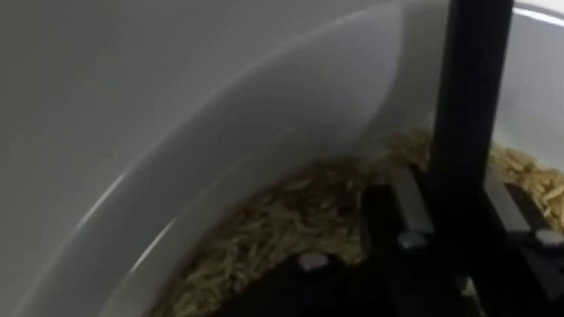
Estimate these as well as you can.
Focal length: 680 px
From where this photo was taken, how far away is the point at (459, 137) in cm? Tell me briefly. The distance from the camera to the point at (459, 137) is 14.2 cm.
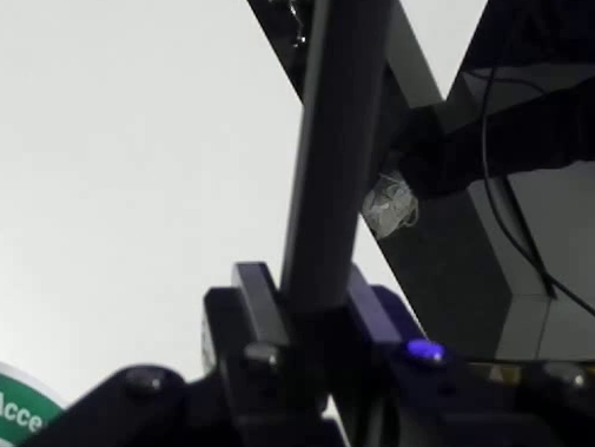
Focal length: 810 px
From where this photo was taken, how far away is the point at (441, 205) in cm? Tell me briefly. The distance from the camera to the point at (441, 205) is 239.3 cm.
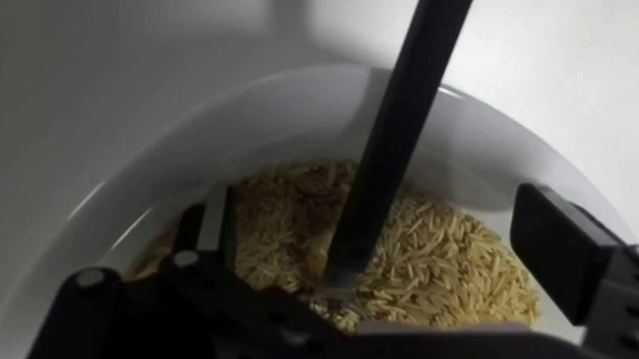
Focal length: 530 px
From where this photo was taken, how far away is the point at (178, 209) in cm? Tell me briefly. The distance from the camera to the point at (178, 209) is 15.3 cm.
